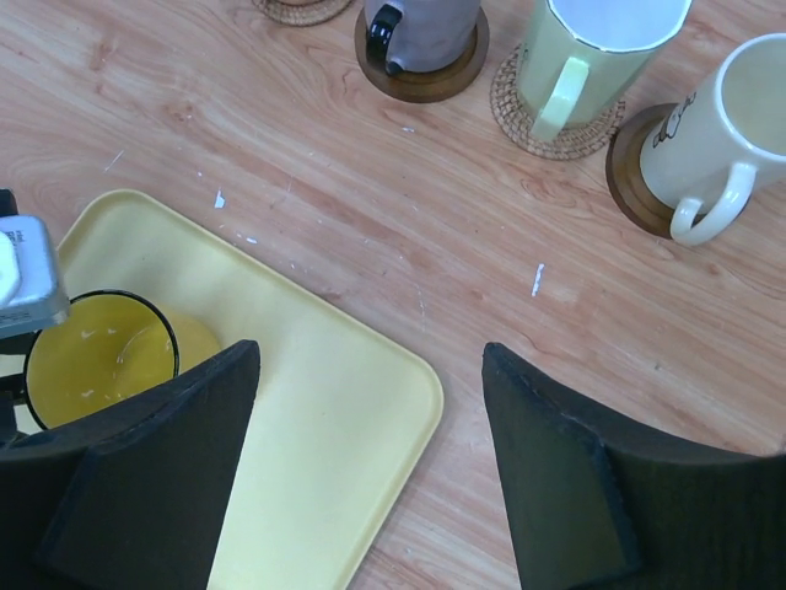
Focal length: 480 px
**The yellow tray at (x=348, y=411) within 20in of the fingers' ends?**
yes

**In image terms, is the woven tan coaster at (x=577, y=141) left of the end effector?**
no

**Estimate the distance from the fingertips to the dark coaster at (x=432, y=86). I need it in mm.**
295

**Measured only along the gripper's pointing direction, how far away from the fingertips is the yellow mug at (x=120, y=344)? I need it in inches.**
4.2

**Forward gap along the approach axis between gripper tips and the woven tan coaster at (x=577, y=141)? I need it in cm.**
25.2

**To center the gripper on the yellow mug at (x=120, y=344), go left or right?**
left

